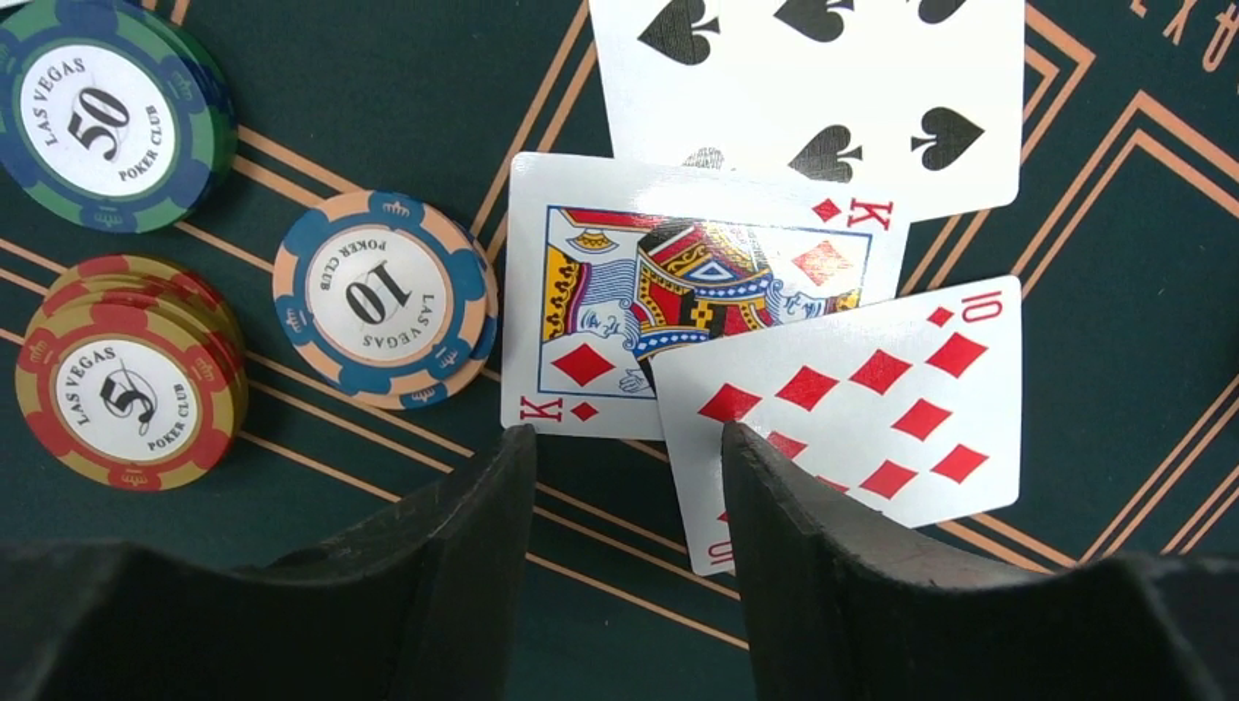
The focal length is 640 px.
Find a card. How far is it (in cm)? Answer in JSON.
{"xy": [875, 387], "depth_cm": 15.1}
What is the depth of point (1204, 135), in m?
0.140
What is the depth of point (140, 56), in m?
0.112
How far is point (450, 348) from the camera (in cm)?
12.6
